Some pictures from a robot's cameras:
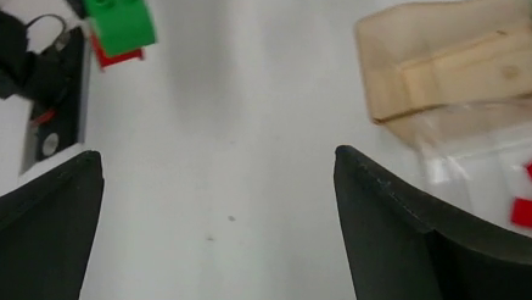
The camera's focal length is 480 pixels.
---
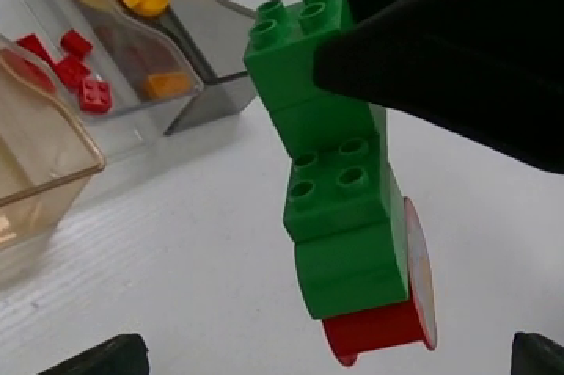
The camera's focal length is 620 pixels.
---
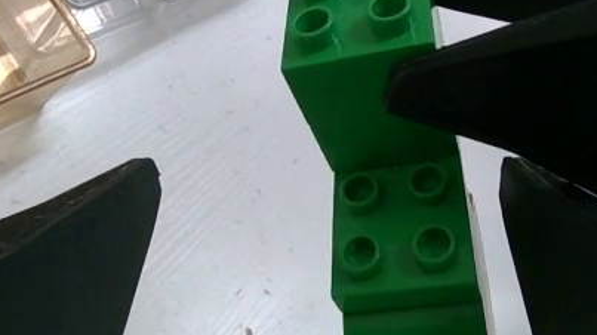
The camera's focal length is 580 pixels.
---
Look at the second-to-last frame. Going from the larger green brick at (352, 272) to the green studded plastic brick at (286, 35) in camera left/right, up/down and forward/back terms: 1 in to the left, 3 in up and 0 in forward.
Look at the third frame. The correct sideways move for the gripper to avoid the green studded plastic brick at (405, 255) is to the left.
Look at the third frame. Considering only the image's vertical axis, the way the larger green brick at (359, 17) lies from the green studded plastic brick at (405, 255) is up.
